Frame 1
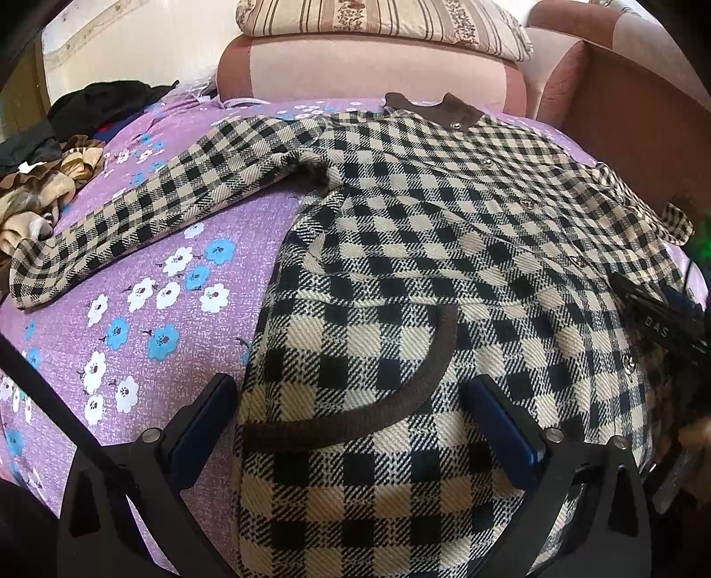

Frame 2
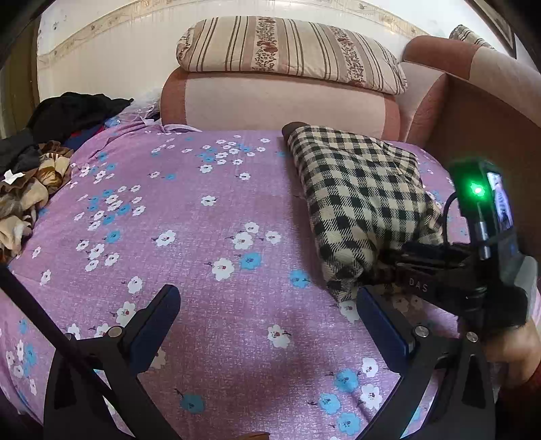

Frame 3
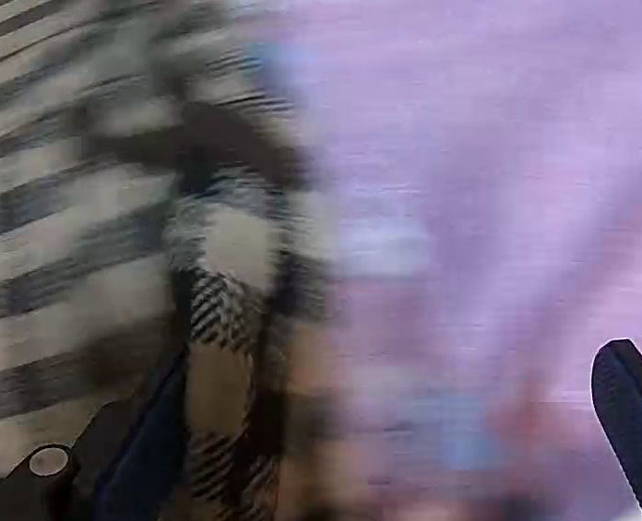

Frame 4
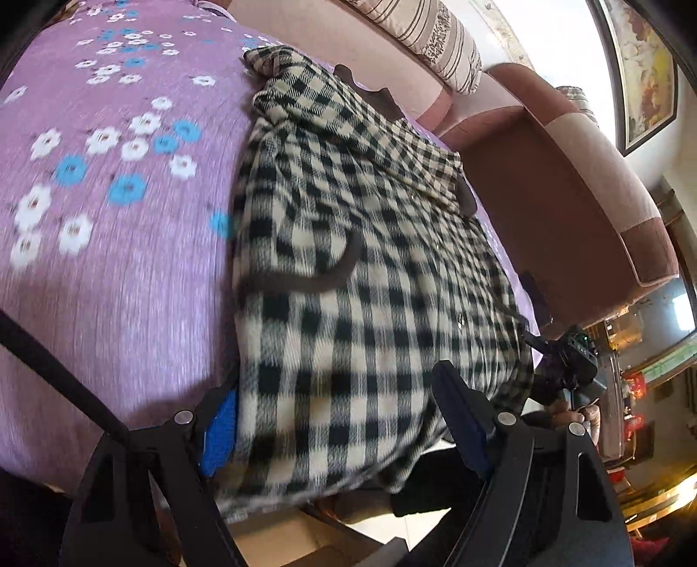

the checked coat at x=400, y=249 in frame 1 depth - 164 mm
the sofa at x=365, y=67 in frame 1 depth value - 447 mm
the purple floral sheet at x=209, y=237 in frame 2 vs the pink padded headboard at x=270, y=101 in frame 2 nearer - the purple floral sheet
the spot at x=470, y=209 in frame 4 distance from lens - 422 mm
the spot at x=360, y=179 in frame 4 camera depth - 237 mm
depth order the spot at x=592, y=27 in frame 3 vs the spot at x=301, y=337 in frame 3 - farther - the spot at x=592, y=27 in frame 3
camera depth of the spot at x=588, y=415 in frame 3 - 126 mm
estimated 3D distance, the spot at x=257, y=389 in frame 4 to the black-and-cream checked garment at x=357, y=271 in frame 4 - 101 mm
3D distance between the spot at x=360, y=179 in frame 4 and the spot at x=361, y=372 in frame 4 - 176 mm
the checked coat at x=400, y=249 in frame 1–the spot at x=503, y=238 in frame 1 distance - 81 mm
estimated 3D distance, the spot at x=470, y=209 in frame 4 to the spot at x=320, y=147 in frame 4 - 311 mm
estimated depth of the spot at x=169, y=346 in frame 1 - 119 mm
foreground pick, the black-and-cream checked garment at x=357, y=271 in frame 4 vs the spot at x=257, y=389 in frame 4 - the spot at x=257, y=389 in frame 4
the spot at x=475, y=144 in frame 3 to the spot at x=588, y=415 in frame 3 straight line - 83 mm
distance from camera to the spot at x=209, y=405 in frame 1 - 82 mm
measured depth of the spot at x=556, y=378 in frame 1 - 101 mm
